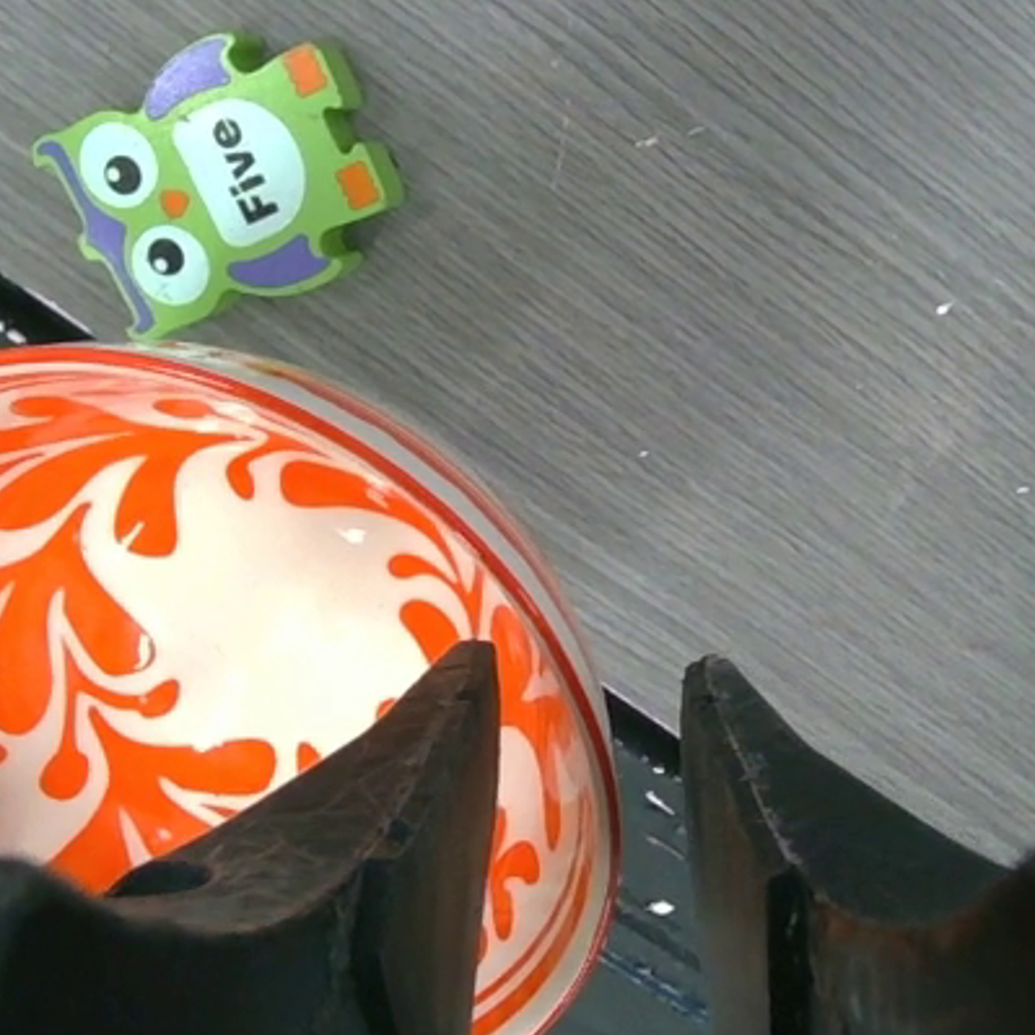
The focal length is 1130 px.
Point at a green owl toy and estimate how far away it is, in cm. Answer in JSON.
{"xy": [221, 185], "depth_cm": 24.0}
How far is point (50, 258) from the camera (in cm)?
26.7
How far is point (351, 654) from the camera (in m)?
0.179
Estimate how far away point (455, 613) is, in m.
0.170
